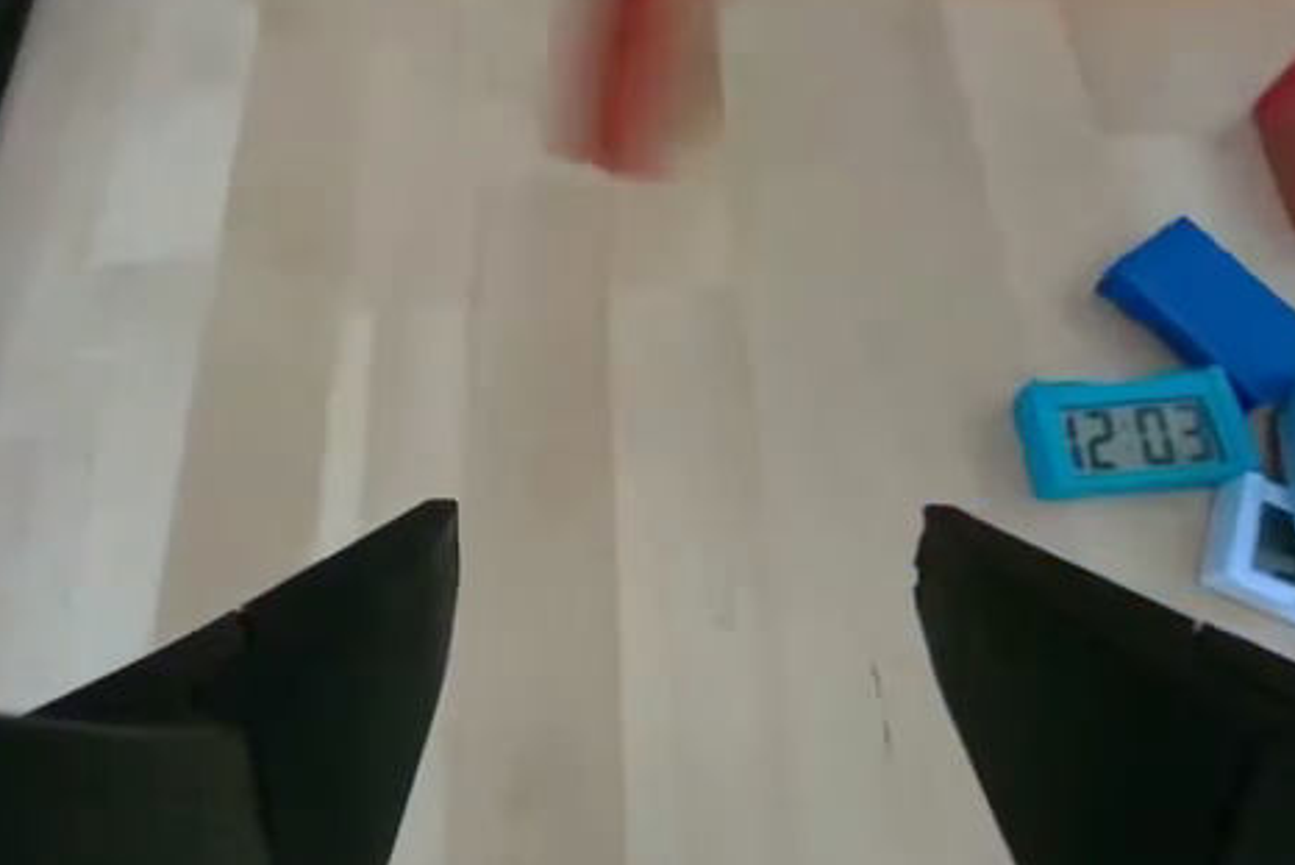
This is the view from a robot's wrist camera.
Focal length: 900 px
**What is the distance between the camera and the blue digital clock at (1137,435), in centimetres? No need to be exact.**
27 centimetres

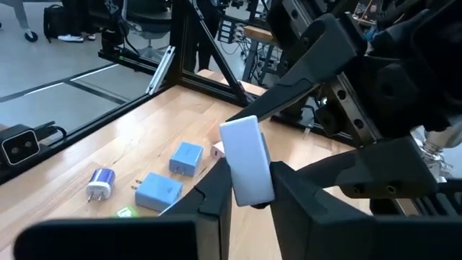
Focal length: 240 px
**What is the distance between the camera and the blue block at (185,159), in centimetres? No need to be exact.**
40 centimetres

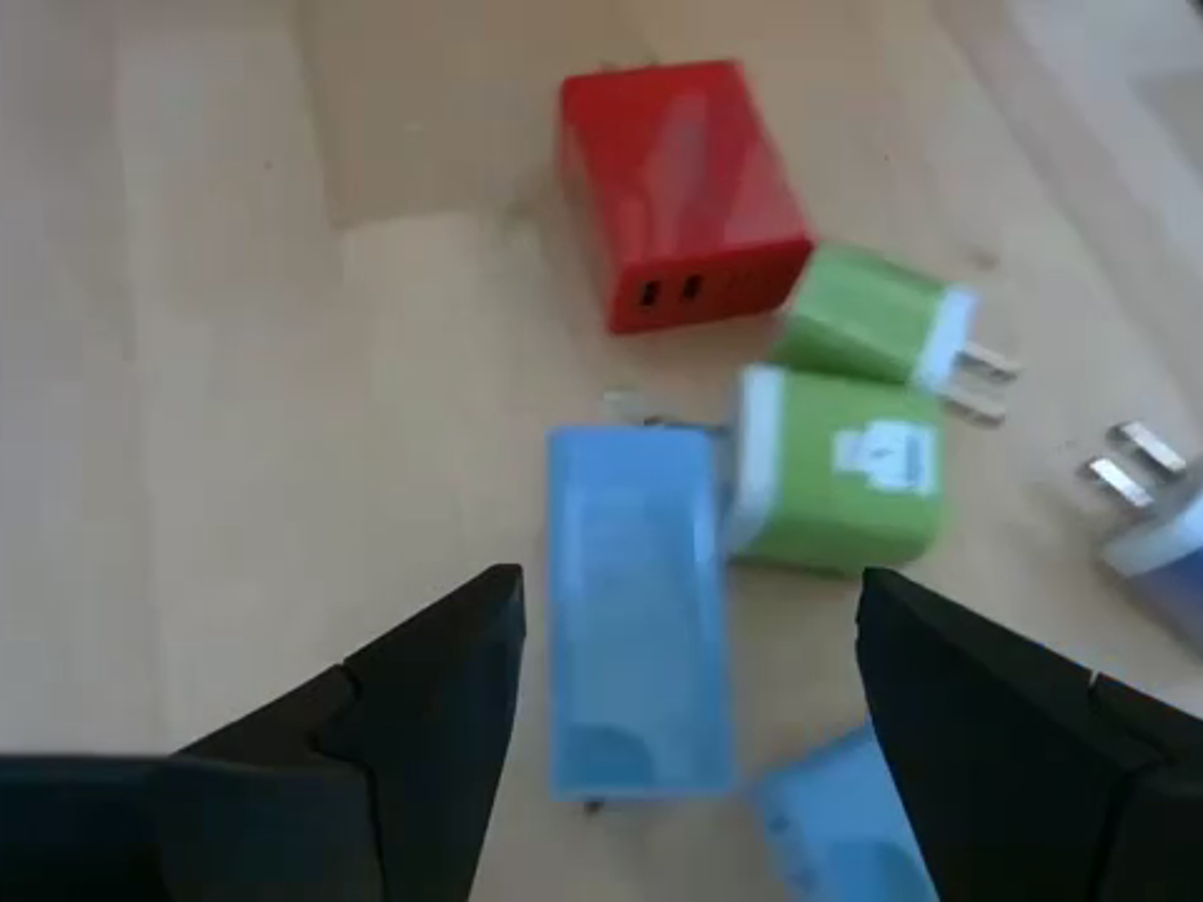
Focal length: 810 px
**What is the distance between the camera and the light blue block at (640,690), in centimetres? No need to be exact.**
11 centimetres

